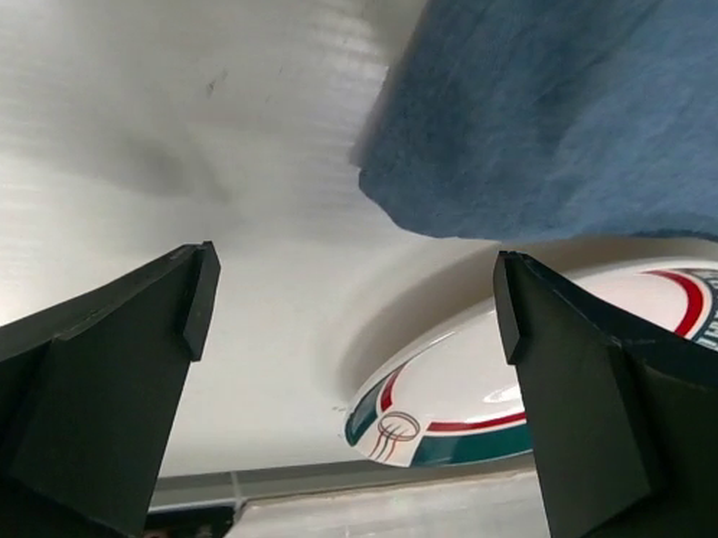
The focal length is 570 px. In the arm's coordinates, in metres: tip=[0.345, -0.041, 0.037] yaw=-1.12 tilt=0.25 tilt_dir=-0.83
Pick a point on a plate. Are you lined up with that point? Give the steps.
Plate: at (473, 387)
Going straight down, the gripper lands at: (333, 189)
Gap right in the picture ~ 0.069 m
Gap up in the picture ~ -0.171 m
Picture right, in the arm's axes = (cos(yaw), sin(yaw)) = (cos(-1.12), sin(-1.12)) = (0.436, -0.900)
Picture up, in the arm's axes = (-sin(yaw), cos(yaw)) = (0.900, 0.436)
Move = gap right * picture right + gap up * picture up = 0.069 * (0.436, -0.900) + (-0.171) * (0.900, 0.436) = (-0.124, -0.137) m
Goal = tip + move = (0.345, -0.041) + (-0.124, -0.137) = (0.221, -0.178) m
Length of the move = sqrt((-0.124)**2 + (-0.137)**2) = 0.185 m
Lined up (within 0.02 m)? 0.185 >= 0.02, so no
